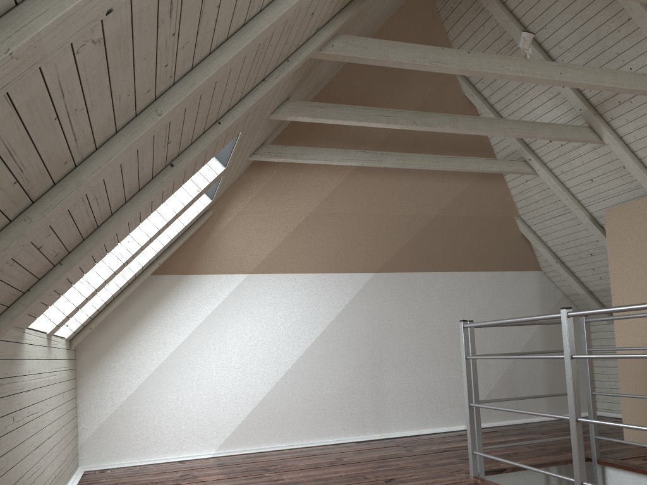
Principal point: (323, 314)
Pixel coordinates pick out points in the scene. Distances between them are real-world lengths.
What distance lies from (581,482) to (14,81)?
2260mm

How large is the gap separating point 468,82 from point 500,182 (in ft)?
2.82

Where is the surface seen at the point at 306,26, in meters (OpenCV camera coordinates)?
(-0.06, -1.00, 1.93)

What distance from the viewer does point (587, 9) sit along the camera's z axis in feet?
9.36

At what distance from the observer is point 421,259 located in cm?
446

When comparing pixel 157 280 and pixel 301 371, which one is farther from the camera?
pixel 301 371

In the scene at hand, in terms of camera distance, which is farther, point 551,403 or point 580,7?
point 551,403

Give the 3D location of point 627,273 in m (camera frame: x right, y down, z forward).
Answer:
(1.97, -0.27, 3.60)

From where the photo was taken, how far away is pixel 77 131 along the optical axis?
1.11m

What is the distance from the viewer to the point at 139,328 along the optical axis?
3829 millimetres

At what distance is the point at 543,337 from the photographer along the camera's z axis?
4.83 m

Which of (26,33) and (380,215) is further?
(380,215)

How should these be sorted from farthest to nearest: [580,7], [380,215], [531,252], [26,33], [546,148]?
1. [531,252]
2. [380,215]
3. [546,148]
4. [580,7]
5. [26,33]

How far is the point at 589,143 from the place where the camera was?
350 cm

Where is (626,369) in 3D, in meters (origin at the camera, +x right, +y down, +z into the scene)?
(1.98, 0.36, 3.63)

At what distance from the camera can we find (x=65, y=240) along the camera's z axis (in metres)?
1.65

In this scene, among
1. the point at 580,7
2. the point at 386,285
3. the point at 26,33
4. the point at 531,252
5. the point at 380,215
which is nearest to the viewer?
the point at 26,33

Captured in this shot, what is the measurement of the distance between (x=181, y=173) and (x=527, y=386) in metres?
3.75

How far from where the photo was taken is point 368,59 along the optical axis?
2.26 m

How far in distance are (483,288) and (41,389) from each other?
11.4 ft

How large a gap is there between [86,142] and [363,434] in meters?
3.43

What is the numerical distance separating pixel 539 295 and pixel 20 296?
166 inches

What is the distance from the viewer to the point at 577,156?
3.63m
